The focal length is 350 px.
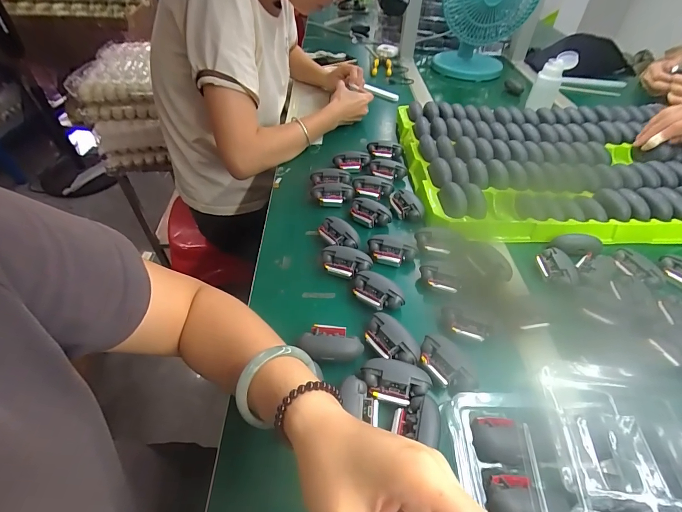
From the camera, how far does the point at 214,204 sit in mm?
728

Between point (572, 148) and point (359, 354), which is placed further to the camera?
point (572, 148)

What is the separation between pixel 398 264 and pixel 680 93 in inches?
29.33

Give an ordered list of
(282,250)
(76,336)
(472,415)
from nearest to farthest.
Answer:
(76,336) → (472,415) → (282,250)

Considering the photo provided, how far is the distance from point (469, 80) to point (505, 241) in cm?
59.2

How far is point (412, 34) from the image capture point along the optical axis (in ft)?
2.811

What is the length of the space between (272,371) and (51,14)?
6.766ft

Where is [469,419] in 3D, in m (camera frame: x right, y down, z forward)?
(0.110, 0.139, 0.293)

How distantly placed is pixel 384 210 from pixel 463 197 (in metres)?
0.114

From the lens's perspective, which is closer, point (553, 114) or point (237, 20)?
point (237, 20)

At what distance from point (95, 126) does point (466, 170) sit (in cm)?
94.6

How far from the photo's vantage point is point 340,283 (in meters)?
0.420

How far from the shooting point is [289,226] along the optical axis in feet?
1.638

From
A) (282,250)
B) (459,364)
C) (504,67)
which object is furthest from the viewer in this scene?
(504,67)

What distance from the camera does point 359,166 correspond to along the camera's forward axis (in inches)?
22.77

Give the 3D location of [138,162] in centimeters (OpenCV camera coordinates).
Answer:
(-56.9, -26.1, 99.7)

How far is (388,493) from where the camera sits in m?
0.166

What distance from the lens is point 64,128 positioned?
1.778 meters

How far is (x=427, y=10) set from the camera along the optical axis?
0.934 meters

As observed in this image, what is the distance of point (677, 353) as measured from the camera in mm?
349

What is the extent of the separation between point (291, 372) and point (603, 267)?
40.6cm

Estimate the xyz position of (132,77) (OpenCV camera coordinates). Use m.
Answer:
(-0.532, -0.455, 0.911)

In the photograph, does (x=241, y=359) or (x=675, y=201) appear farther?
(x=675, y=201)
